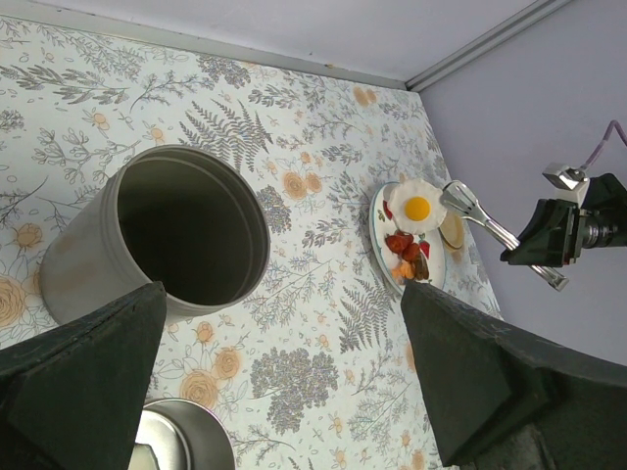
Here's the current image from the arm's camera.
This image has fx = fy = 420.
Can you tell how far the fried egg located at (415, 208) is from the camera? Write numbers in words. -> sixty-seven centimetres
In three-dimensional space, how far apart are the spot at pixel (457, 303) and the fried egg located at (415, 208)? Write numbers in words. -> fifty-seven centimetres
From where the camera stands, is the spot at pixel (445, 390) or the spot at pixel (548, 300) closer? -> the spot at pixel (445, 390)
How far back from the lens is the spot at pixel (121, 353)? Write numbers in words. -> eleven centimetres
